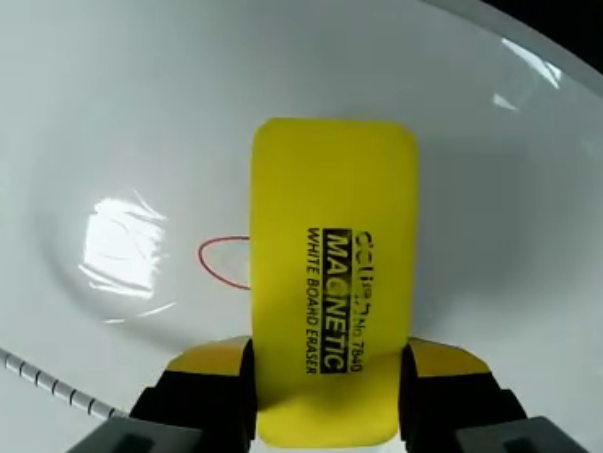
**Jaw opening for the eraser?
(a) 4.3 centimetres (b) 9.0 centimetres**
a

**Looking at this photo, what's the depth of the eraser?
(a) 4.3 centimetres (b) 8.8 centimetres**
b

